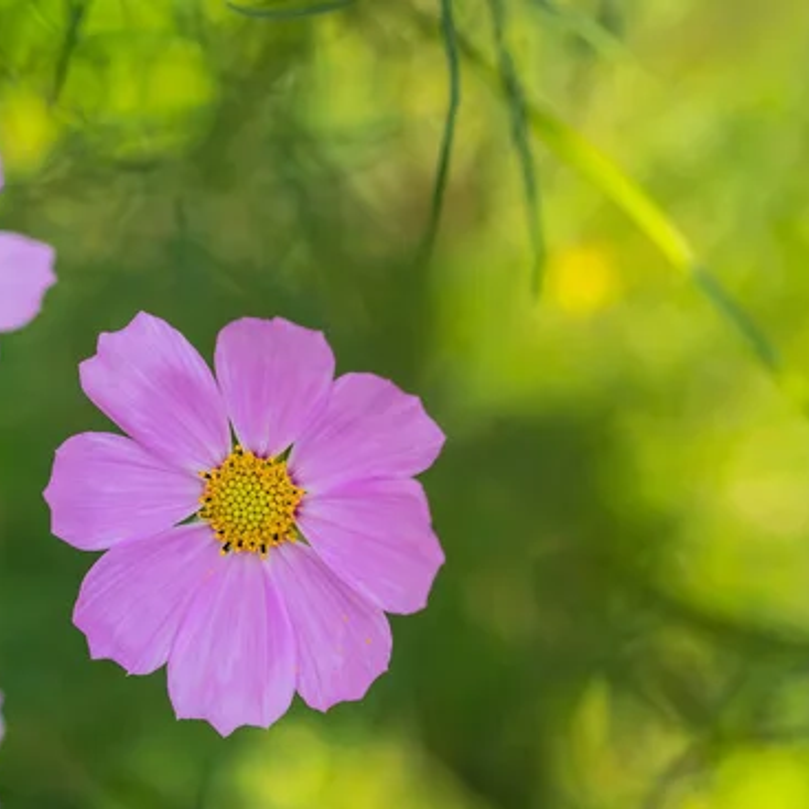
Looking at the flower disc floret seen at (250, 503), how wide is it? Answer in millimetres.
16
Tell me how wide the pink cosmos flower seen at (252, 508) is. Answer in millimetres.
67
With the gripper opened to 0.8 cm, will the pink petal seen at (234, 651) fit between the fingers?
Nope.
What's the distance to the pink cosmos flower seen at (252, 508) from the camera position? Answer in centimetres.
29.4
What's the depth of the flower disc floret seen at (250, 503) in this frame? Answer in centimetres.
29.4
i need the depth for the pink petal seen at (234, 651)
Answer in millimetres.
285
